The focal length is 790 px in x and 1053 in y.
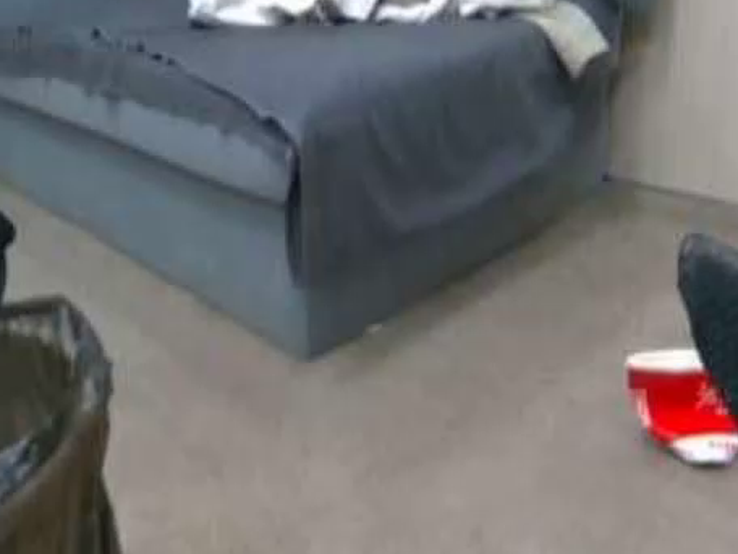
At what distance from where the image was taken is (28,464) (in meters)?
0.414

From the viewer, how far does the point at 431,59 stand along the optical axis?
3.512 ft

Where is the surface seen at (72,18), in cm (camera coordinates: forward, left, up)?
(148.2, 57.8, 37.6)

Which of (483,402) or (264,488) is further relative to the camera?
(483,402)

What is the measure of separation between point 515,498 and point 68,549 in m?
0.500

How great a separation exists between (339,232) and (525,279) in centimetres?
37.8

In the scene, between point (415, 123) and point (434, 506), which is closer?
point (434, 506)

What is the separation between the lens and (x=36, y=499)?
41.7 cm

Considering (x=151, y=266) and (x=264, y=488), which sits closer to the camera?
(x=264, y=488)

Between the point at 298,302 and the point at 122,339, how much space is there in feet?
0.997

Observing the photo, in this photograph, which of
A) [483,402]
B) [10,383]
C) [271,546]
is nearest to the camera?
[10,383]

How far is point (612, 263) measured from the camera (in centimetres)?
124.9

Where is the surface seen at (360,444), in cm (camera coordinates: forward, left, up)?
(90.9, 1.3, -14.4)

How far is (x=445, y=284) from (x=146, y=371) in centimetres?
45.3

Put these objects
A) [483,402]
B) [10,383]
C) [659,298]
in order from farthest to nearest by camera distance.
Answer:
[659,298], [483,402], [10,383]

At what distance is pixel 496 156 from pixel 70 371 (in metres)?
0.771

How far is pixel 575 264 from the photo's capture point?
4.121 ft

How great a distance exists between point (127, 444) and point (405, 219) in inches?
16.29

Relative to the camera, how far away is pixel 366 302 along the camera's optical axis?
3.570 ft

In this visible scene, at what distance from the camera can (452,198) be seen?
1.108 m

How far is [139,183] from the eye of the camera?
1.268 metres

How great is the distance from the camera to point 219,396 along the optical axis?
1007mm

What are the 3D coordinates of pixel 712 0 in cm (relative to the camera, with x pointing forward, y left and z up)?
(132.8, -54.9, 33.3)
